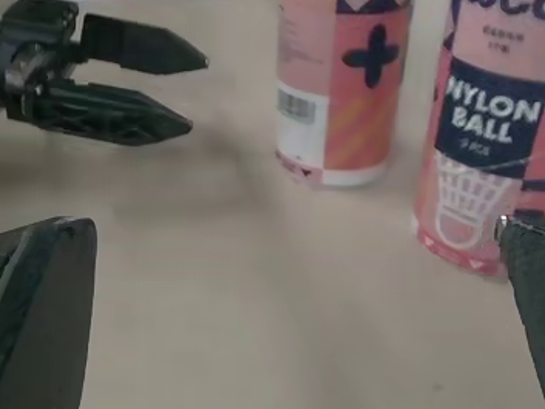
Okay, the spot at pixel column 172, row 119 versus the spot at pixel column 192, row 300: which one's closer to the camera?
The spot at pixel column 192, row 300

Okay, the spot at pixel column 60, row 398 versus the spot at pixel column 246, row 340: which one's closer to the camera?
The spot at pixel column 60, row 398

Any idea how far the spot at pixel column 445, row 98 is from the spot at pixel column 240, row 326?
Around 121 mm

